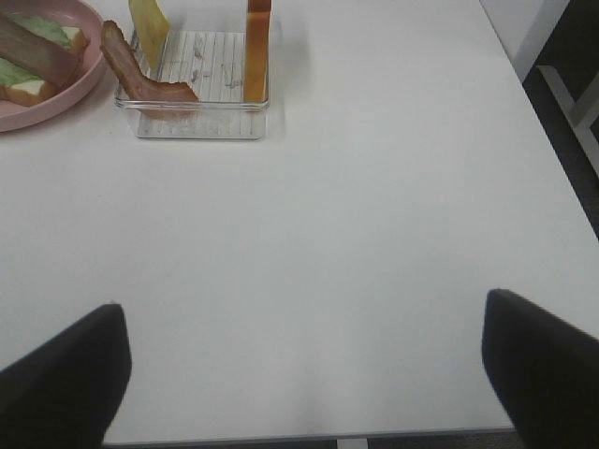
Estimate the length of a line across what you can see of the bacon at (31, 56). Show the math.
Real size ≈ 3.7 cm
Edges: (25, 69), (42, 37)
Size in pixels = sqrt((42 - 25)^2 + (69 - 37)^2) = 36 px
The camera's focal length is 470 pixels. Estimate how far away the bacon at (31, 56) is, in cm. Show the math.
Depth = focal length * real size / size in pixels = 470 * 3.7 / 36 = 48.3 cm
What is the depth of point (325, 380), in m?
0.324
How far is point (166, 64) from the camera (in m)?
0.505
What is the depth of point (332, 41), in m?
0.547
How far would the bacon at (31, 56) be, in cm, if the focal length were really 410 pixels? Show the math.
Depth = focal length * real size / size in pixels = 410 * 3.7 / 36 = 42.1 cm
